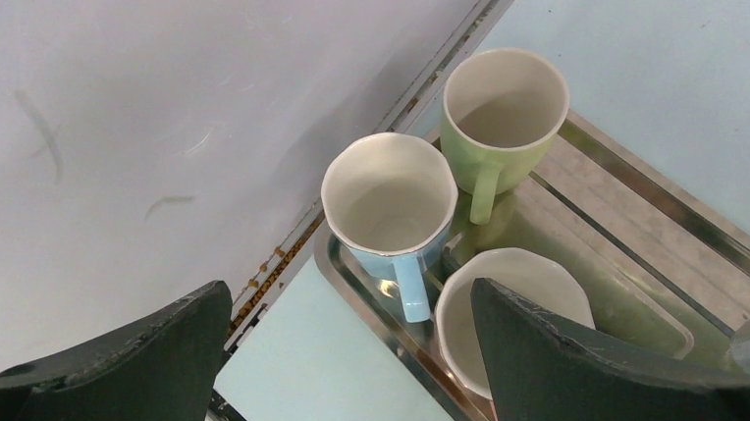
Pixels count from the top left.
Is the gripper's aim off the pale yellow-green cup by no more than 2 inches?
no
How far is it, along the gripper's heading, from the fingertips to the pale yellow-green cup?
8.3 inches
